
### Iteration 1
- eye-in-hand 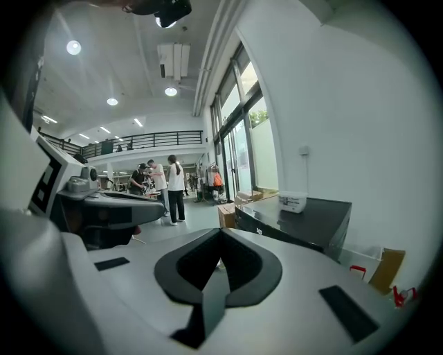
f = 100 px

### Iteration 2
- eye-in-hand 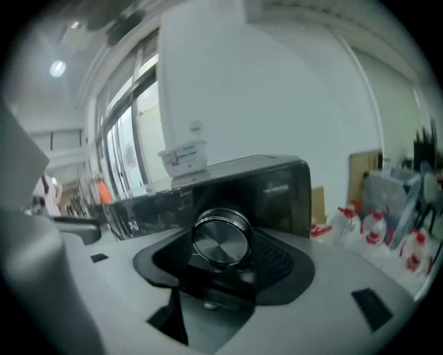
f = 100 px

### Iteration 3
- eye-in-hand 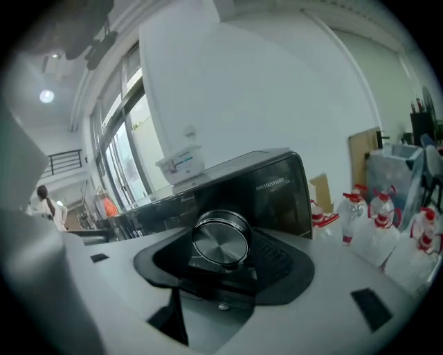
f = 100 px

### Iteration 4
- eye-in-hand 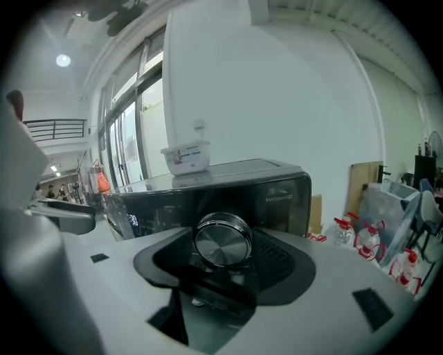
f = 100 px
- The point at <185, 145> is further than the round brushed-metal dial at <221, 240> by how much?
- 0.21 m.
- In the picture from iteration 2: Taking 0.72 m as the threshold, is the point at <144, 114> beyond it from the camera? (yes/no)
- Yes.
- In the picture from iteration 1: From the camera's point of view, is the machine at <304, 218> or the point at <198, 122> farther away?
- The point at <198, 122>.
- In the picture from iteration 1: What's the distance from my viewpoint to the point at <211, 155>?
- 4.57 m.
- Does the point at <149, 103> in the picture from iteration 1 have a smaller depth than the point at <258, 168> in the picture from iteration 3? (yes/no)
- No.
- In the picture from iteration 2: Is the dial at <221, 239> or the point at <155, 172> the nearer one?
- The dial at <221, 239>.
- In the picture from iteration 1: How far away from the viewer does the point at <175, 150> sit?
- 4.48 m.
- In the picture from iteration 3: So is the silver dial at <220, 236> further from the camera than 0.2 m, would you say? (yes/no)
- No.
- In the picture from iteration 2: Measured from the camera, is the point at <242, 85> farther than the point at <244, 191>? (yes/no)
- Yes.
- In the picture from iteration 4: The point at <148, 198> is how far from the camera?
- 0.14 m.
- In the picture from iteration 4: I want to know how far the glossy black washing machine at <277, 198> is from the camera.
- 0.10 m.
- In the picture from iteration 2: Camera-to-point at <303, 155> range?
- 0.71 m.
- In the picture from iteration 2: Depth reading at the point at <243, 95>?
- 0.73 m.
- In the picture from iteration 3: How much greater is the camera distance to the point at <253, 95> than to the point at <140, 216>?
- 0.55 m.
